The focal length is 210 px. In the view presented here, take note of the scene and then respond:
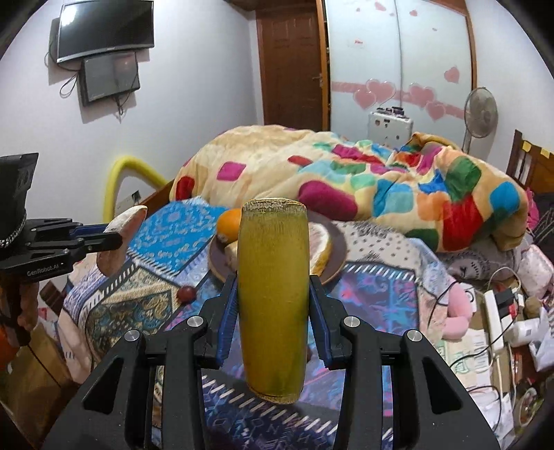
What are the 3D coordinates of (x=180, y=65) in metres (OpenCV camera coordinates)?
(-0.731, -1.334, 1.243)

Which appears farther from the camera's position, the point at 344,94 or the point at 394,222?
the point at 344,94

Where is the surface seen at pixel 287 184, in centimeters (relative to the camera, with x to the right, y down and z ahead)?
(4.3, -12.0, 55.5)

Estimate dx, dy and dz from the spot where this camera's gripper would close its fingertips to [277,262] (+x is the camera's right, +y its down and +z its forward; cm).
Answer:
(0.2, -2.1, -3.2)

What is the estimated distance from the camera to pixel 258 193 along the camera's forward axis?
1.961 ft

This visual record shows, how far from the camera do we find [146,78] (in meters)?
1.01

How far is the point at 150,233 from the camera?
1.253 ft

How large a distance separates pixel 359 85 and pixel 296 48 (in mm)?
1072

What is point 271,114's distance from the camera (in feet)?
8.42

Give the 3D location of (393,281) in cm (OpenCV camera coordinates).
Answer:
(16.1, 6.9, 24.3)

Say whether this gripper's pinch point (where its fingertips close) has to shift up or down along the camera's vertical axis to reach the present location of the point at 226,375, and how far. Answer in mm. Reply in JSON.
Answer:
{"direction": "down", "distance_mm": 101}

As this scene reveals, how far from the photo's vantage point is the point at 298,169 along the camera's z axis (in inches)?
25.48

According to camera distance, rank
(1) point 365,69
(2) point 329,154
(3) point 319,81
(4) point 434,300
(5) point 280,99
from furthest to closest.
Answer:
(5) point 280,99 → (3) point 319,81 → (1) point 365,69 → (2) point 329,154 → (4) point 434,300

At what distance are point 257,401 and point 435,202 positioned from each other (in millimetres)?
597

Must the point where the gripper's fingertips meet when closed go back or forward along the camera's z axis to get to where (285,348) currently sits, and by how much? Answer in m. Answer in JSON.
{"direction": "back", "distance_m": 0.033}

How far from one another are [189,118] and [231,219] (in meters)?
1.69

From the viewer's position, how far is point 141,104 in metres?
1.07

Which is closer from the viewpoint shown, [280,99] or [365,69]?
[365,69]

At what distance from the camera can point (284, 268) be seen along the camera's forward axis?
0.10 meters

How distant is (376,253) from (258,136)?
73.5 centimetres

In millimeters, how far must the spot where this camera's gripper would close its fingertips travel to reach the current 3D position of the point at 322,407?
127

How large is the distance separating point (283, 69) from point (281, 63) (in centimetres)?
8.7

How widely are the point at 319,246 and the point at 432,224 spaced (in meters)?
0.39

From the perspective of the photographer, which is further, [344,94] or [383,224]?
[344,94]

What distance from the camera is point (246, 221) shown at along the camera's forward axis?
0.343ft

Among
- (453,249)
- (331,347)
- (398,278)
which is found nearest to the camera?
(331,347)

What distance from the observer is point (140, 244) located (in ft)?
1.16
